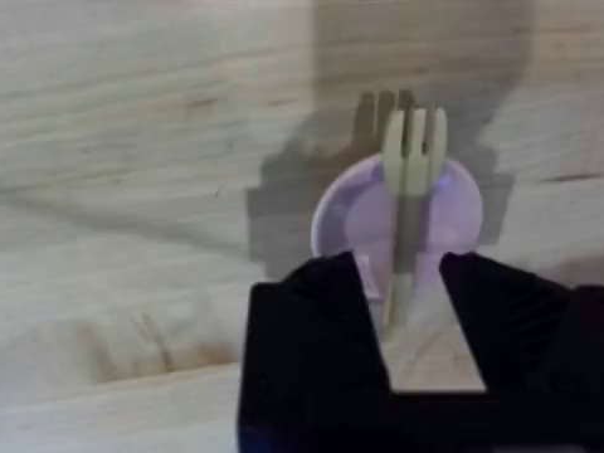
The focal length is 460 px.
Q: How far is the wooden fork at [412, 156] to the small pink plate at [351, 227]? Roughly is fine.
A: 2 in
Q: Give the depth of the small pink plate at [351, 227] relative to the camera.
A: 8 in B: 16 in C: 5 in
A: A
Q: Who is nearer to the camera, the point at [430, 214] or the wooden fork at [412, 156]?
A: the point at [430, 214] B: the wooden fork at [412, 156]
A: B
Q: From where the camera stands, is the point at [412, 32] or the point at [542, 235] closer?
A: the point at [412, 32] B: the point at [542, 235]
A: A
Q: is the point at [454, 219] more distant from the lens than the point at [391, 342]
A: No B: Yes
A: A
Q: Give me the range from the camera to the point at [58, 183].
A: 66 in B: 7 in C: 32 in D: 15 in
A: B
